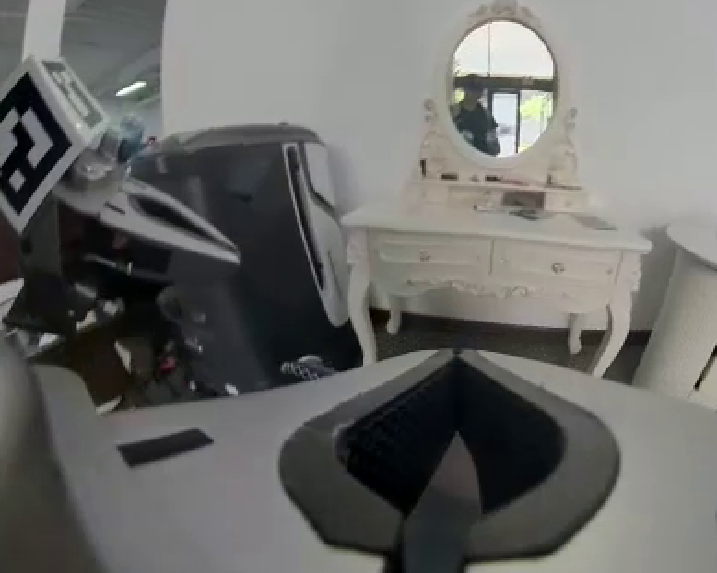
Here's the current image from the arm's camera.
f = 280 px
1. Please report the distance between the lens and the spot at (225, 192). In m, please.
Roughly 0.716 metres.
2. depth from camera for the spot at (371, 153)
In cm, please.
Roughly 114.9 centimetres.
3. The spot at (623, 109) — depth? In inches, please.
Roughly 22.9 inches.
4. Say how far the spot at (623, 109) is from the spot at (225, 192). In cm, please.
Roughly 140.0 centimetres.
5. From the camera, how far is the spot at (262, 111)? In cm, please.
Roughly 127.7 centimetres.
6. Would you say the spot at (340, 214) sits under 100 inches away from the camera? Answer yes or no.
Yes.
